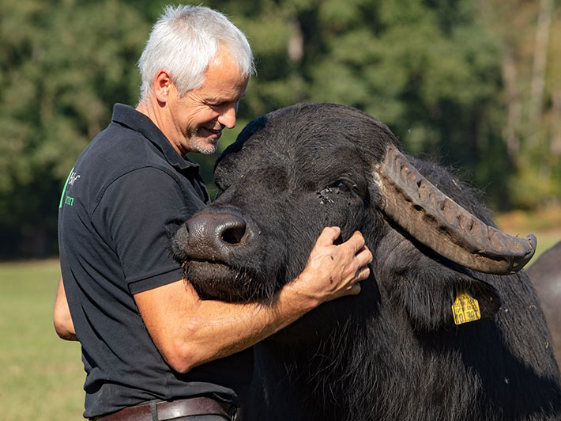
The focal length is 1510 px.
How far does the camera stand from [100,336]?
7.02 metres

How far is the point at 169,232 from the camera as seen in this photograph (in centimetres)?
653

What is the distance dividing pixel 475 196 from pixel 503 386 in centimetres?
135

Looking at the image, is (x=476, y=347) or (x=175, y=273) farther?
(x=476, y=347)

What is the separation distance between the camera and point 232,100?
297 inches

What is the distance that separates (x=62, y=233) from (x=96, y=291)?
0.42 metres

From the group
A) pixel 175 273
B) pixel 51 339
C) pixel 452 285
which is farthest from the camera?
pixel 51 339

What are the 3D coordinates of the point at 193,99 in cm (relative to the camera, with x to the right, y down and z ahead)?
(-42, -54, 737)

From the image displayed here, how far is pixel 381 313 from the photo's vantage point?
794 cm

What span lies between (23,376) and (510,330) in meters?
16.3

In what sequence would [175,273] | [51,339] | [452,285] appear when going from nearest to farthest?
[175,273] < [452,285] < [51,339]

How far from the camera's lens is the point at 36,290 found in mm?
57594

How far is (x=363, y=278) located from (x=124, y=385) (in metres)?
1.27

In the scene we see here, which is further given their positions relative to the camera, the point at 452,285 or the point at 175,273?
the point at 452,285

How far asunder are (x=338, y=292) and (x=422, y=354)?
3.83ft

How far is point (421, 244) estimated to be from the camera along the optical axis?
787 centimetres

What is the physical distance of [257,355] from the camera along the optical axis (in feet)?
28.8

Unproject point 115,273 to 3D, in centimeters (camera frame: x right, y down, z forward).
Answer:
(-74, 28, 679)

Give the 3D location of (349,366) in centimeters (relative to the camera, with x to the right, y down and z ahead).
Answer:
(36, 82, 793)

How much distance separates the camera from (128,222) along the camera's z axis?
651 cm

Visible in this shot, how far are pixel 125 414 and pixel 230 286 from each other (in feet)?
2.86

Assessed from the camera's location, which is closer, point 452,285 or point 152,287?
point 152,287

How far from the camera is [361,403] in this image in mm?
8055
